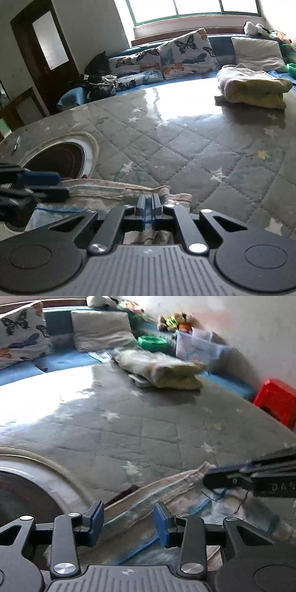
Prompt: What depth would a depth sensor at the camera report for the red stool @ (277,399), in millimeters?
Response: 1244 mm

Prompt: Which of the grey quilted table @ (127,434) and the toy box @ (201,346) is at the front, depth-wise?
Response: The grey quilted table

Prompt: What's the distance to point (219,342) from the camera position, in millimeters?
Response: 1680 mm

